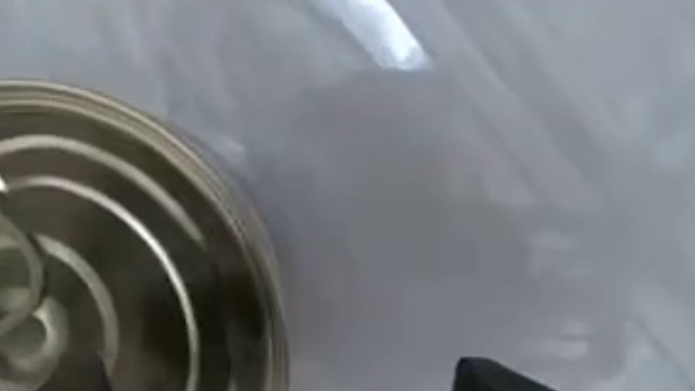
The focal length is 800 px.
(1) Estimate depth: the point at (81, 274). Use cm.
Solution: It's about 10.9 cm away.
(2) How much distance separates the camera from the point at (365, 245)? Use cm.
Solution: I'd estimate 16.1 cm.
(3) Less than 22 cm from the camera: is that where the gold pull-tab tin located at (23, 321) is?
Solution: yes
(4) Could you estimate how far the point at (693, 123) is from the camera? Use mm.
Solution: Approximately 160 mm.
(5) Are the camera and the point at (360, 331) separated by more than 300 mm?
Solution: no
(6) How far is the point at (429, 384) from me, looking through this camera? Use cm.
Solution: About 16.2 cm from the camera.
